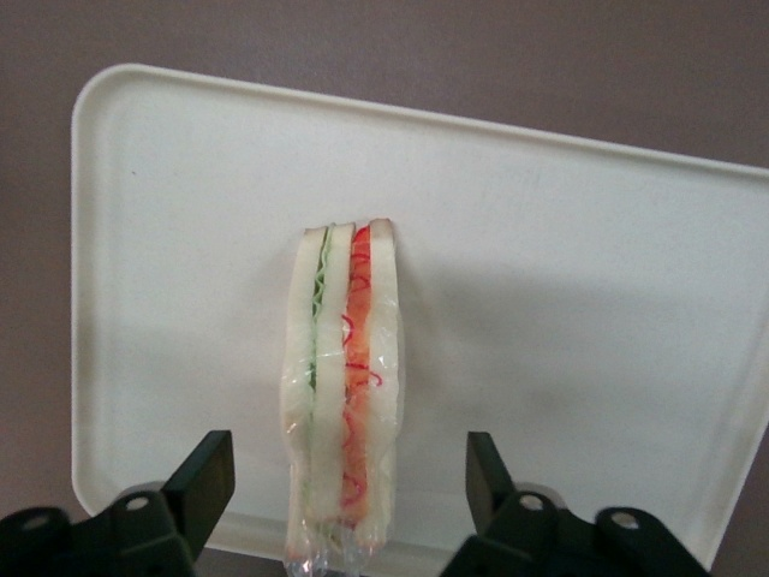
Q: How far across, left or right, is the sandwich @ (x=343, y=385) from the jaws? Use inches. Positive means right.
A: -0.2
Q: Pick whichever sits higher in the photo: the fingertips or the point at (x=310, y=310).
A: The point at (x=310, y=310)
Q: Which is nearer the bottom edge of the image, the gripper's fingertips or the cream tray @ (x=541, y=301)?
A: The gripper's fingertips
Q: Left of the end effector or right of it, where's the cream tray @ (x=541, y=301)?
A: right
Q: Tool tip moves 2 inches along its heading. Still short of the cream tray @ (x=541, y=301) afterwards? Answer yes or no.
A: Yes
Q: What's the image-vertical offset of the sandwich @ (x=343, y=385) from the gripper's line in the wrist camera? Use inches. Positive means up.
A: +0.5
